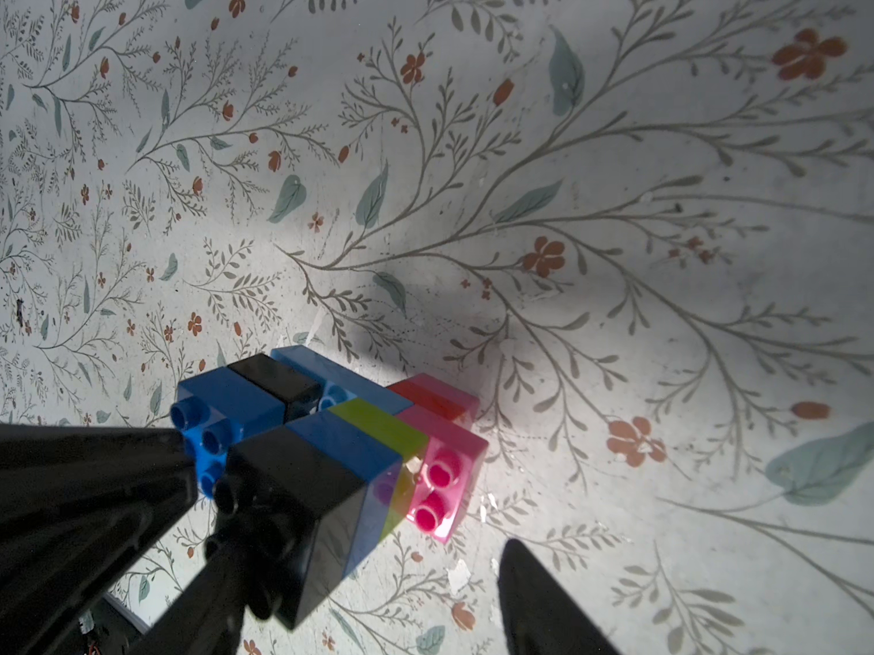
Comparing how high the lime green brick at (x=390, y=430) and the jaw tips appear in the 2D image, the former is higher.
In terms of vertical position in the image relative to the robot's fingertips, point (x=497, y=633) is further down.
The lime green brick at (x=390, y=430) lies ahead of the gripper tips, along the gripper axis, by 37 mm.
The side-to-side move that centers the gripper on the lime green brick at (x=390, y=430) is 2 mm to the right.
